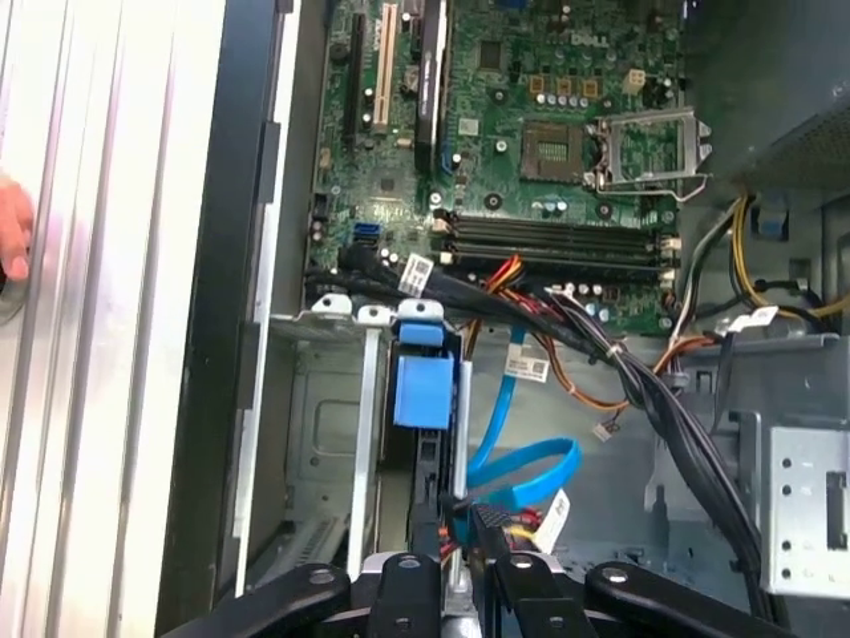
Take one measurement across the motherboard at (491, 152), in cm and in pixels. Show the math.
Actual size ≈ 24.4 cm
Endpoints: (320, 135), (693, 173)
Apparent size = sqrt((693 - 320)^2 + (173 - 135)^2) = 375 px
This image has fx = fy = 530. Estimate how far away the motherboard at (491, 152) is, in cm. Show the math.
Depth = focal length * actual size / apparent size = 530 * 24.4 / 375 = 34.5 cm
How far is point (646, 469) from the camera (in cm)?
35.3
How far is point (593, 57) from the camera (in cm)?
36.3
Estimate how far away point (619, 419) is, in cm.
35.4
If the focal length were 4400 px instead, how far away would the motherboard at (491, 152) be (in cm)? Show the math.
Depth = focal length * actual size / apparent size = 4400 * 24.4 / 375 = 286.3 cm
